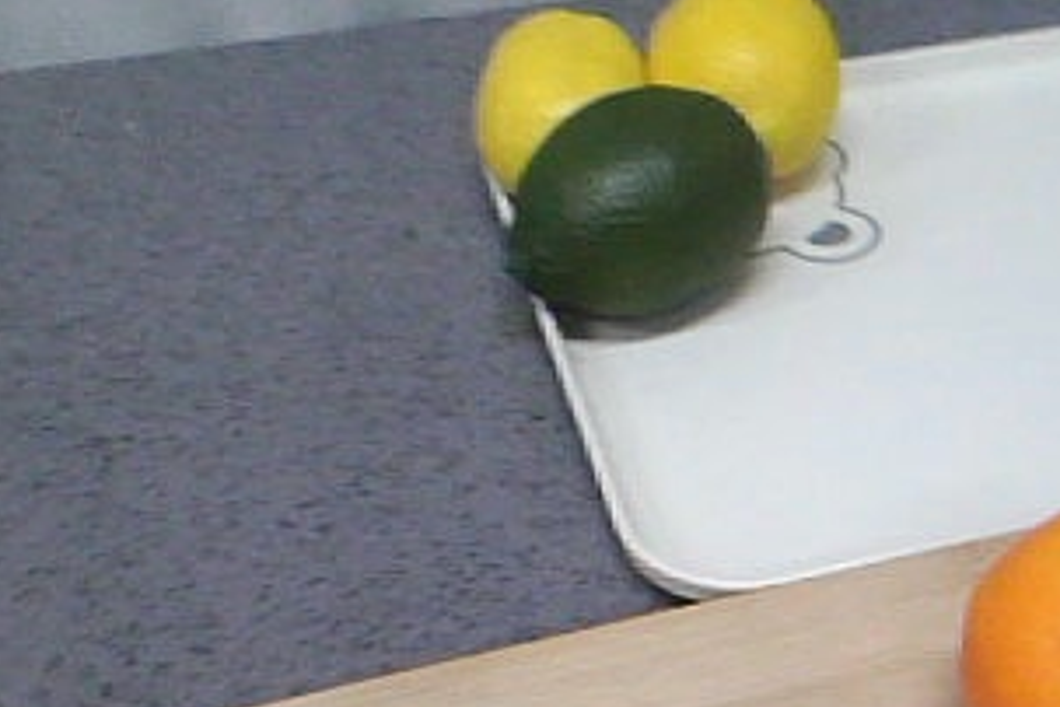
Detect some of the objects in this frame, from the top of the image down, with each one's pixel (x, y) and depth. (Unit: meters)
yellow lemon: [554, 61], 0.550 m
green avocado: [641, 204], 0.499 m

